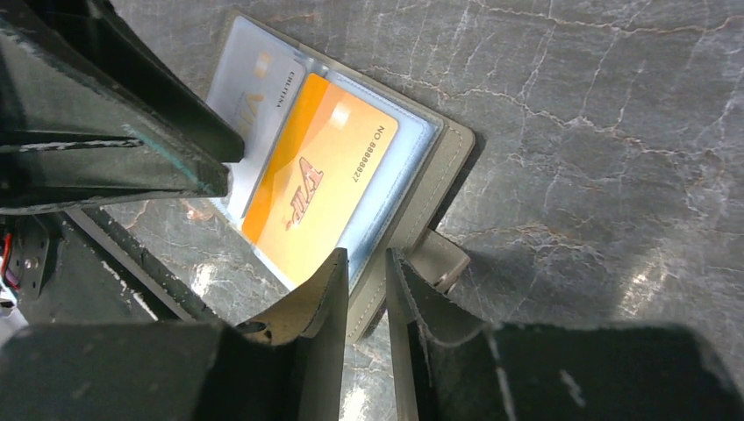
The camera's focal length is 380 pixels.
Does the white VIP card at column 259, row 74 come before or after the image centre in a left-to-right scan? Before.
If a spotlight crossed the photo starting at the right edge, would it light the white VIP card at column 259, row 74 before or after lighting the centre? After.
